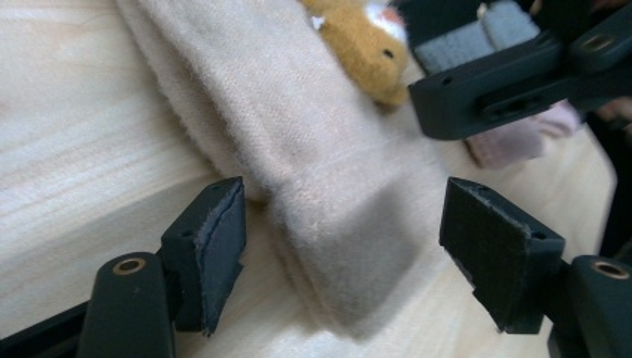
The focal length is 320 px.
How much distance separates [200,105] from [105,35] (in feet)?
0.164

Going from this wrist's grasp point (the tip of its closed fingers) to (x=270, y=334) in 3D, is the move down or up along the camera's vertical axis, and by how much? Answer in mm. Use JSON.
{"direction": "down", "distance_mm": 45}

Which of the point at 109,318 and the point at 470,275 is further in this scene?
the point at 470,275

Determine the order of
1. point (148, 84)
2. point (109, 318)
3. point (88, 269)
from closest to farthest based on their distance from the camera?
1. point (109, 318)
2. point (88, 269)
3. point (148, 84)

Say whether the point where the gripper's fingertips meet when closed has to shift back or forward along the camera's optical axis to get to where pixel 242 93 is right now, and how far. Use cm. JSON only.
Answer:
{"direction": "back", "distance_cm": 2.7}

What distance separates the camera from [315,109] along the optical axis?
0.107m

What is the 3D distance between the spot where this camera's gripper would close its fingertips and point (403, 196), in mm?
25

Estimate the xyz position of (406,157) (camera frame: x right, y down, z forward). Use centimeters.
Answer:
(3.6, -0.9, 12.9)

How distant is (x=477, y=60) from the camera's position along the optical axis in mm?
98

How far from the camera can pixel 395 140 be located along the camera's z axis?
5.01 inches

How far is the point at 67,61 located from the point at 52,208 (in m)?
0.048

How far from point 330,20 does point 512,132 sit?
0.518ft

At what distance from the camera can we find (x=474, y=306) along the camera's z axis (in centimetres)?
16.5

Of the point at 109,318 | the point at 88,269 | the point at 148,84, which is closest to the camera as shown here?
the point at 109,318

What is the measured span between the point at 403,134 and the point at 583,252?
8.84 inches

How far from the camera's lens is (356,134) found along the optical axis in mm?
115

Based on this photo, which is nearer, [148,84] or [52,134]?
[52,134]

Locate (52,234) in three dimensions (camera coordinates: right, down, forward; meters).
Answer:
(-0.071, 0.015, 0.086)

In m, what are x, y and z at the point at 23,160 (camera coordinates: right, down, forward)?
(-0.081, -0.005, 0.088)

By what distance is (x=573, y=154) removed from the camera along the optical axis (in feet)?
1.022

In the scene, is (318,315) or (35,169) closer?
(35,169)

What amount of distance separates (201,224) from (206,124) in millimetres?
52

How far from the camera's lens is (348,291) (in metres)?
0.101

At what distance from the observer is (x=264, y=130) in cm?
9.7

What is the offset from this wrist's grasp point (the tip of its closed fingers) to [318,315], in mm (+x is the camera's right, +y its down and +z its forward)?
(-9, 42, 4)

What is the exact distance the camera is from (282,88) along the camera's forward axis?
0.102 meters

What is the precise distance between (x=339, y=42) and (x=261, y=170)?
0.057m
